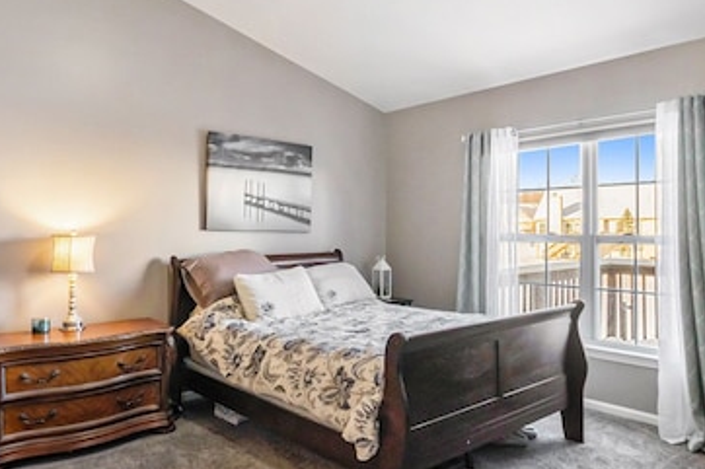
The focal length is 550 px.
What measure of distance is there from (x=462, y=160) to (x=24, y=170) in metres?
3.20

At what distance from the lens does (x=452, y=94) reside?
4.62 meters

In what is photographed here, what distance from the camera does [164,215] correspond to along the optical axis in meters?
3.73

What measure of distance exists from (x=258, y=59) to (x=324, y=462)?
2972mm

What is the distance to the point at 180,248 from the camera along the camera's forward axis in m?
3.82

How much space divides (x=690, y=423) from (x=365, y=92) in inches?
133

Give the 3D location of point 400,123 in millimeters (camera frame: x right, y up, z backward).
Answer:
(423, 1032, -5111)

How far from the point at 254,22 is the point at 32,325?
257 centimetres

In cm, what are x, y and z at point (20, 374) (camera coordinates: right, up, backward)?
(-171, -72, -268)

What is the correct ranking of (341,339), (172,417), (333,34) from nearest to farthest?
(341,339) < (172,417) < (333,34)

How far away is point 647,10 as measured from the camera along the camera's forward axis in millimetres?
3217

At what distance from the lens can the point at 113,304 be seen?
3496 mm

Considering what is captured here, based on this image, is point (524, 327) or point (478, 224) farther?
point (478, 224)

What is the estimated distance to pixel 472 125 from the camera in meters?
4.53

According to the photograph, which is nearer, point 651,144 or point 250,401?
point 250,401

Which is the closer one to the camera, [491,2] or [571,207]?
[491,2]

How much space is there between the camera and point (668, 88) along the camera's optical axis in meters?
3.50

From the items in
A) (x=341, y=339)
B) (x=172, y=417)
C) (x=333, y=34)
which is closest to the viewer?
(x=341, y=339)

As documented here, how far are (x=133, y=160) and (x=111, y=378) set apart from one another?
1.43 metres

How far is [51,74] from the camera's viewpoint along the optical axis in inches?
127

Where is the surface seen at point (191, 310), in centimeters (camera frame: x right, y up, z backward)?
(-115, -54, -379)

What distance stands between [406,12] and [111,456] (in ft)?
10.6

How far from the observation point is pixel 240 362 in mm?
3054
